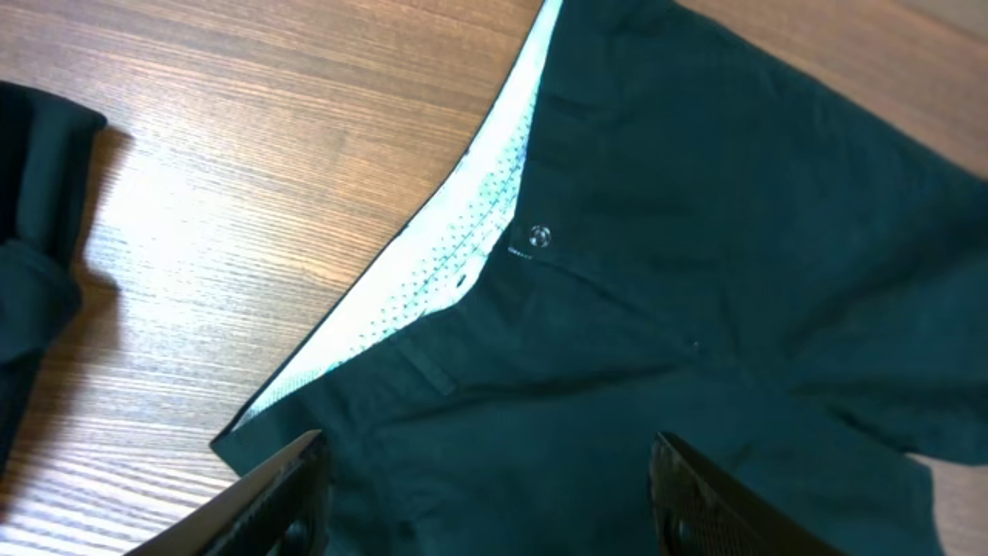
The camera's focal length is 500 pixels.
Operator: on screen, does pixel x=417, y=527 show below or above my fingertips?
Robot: below
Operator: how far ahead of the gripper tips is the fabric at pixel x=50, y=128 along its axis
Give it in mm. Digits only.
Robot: 201
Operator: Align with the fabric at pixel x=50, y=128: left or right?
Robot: left
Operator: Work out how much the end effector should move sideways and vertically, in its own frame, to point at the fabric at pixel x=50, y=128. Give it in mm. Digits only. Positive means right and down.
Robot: [-236, -28]
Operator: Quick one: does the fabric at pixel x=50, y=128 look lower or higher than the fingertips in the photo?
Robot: higher
